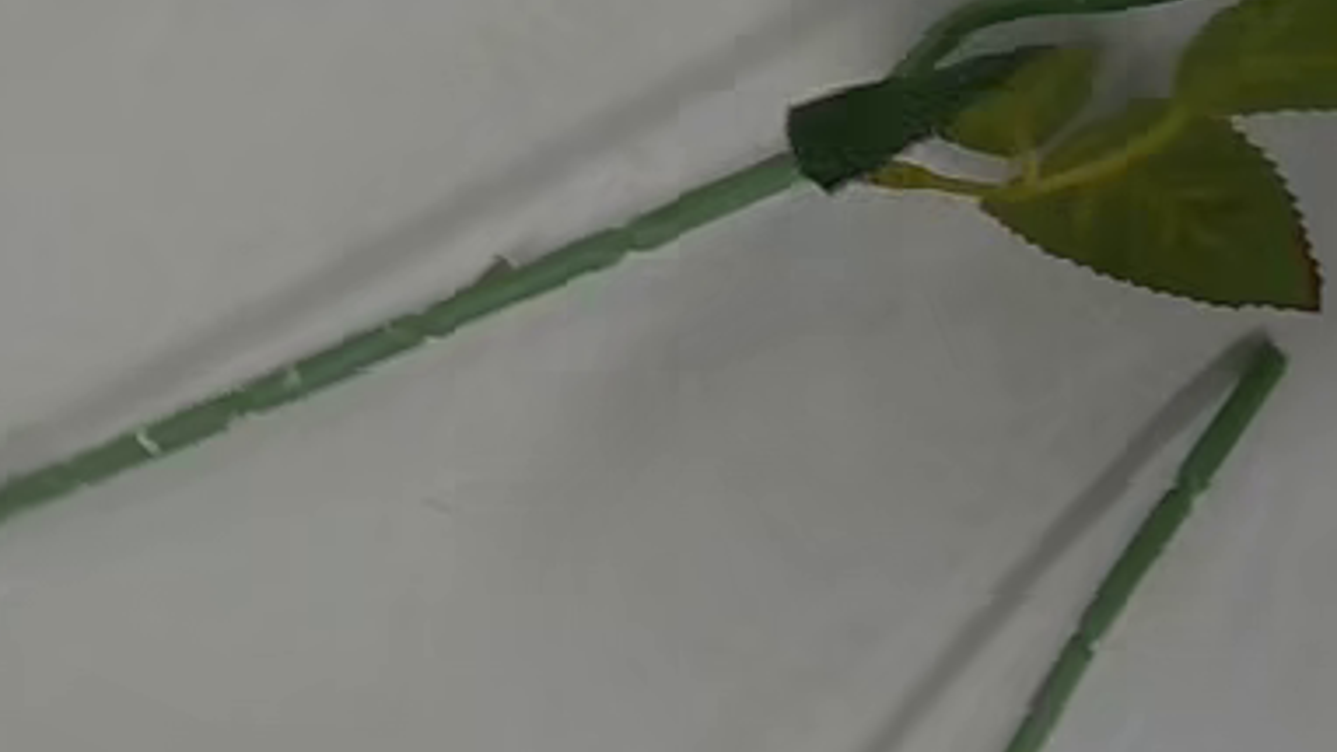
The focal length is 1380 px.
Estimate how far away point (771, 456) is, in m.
0.242
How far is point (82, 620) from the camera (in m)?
0.244
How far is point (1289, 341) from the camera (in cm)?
24.2
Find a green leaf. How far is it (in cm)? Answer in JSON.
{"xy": [1149, 197], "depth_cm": 19.7}
